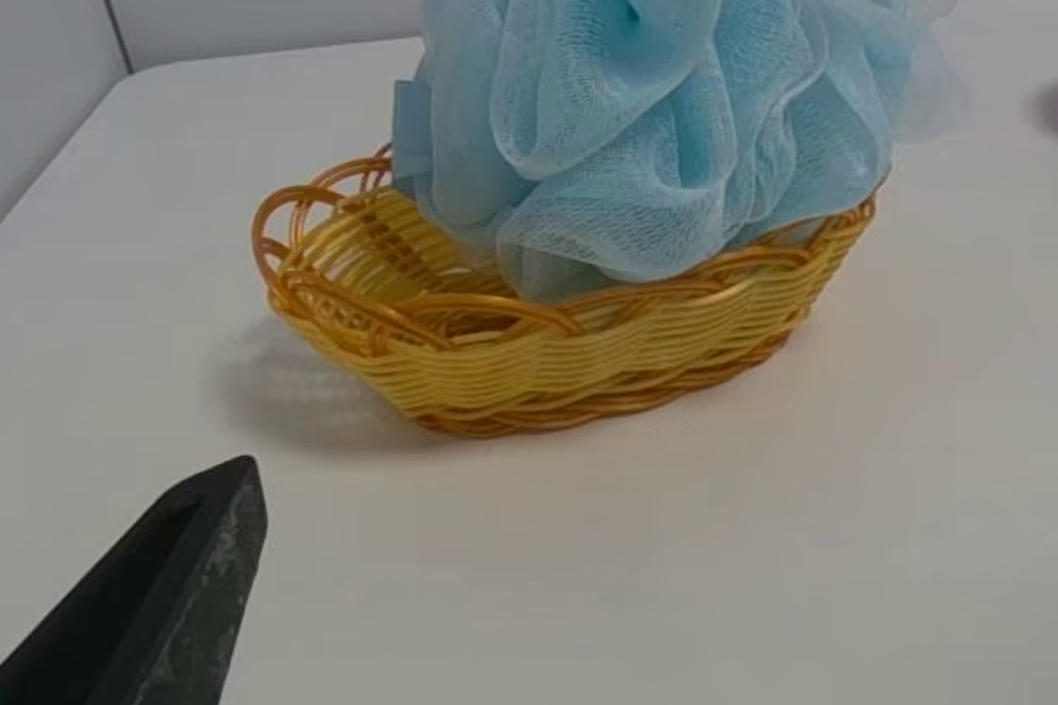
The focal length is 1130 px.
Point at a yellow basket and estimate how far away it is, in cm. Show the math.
Position in the image: (531, 323)
Endpoints: (262, 276), (796, 328)
Size in the image = √((796 - 262)² + (328 - 276)²) = 537 px
Physical size ≈ 14.6 cm
Distance = focal length · physical size / size in the image = 1130 · 14.6 / 537 = 30.7 cm
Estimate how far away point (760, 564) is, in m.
0.27
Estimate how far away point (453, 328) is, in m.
0.30
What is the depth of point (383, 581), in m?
0.28
